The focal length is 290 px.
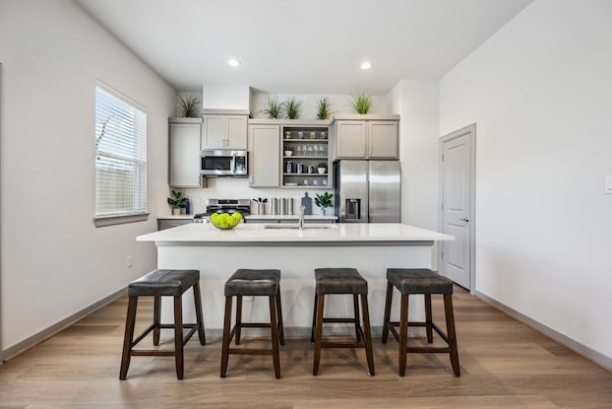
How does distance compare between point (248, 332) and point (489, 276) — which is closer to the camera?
point (248, 332)

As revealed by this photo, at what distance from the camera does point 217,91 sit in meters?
4.57

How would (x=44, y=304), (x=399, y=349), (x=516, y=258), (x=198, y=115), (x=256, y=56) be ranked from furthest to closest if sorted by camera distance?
1. (x=198, y=115)
2. (x=256, y=56)
3. (x=516, y=258)
4. (x=44, y=304)
5. (x=399, y=349)

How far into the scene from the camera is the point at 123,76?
337cm

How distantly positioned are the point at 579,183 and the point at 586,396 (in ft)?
4.75

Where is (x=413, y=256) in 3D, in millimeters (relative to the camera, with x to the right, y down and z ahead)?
(904, 437, 2405)

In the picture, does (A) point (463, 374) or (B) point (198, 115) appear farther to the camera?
(B) point (198, 115)

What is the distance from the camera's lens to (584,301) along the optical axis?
85.8 inches

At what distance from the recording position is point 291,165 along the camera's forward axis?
488cm

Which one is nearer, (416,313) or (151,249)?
(416,313)

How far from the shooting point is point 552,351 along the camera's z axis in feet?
7.28

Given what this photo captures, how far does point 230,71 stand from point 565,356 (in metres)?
4.66

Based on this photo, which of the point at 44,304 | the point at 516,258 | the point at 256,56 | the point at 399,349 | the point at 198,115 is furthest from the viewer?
the point at 198,115

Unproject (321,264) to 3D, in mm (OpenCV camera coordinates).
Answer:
(126, 500, 2384)

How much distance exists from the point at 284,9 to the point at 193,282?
2549mm

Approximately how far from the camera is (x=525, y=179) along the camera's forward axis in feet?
8.91

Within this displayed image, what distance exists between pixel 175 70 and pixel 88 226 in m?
2.45

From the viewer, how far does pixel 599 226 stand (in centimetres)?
206

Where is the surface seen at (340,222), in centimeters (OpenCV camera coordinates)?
(53, 27, 433)

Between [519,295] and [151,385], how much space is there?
3.23m

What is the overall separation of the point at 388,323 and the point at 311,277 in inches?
27.2

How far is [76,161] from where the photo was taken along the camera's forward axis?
2.66 meters

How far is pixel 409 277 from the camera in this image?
1956mm
